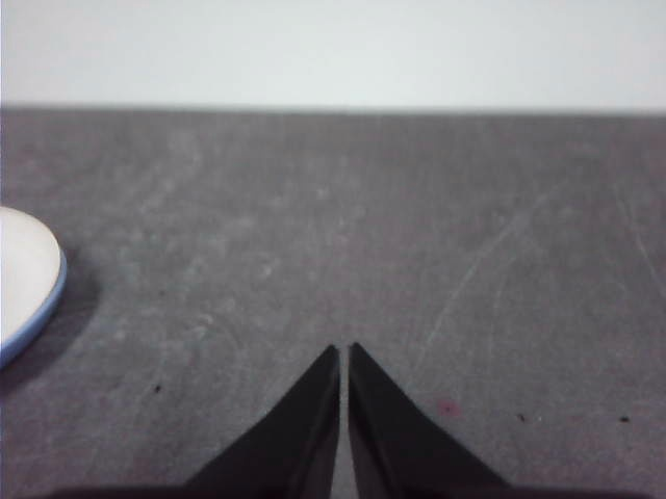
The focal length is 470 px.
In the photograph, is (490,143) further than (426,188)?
Yes

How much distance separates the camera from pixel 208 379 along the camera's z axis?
26.7 cm

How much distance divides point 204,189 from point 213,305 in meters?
0.19

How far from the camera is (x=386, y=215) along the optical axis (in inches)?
16.82

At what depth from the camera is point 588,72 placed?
65.8 cm

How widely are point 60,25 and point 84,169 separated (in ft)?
0.96

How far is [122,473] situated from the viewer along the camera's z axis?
0.719 feet

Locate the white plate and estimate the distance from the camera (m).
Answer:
[24,273], 0.323 m

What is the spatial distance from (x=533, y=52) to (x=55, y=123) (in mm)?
662

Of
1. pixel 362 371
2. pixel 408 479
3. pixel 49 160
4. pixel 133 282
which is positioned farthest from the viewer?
pixel 49 160

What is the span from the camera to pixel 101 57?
680mm

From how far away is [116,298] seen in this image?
1.074 ft

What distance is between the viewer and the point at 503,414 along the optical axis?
24.7cm

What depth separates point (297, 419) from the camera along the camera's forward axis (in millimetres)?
84

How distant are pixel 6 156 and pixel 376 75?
47.9 cm

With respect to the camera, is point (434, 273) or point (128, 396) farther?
point (434, 273)

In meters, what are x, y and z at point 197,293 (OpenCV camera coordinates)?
(-0.102, 0.032, 0.332)

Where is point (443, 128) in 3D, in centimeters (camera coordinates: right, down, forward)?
(13.7, -16.0, 62.9)
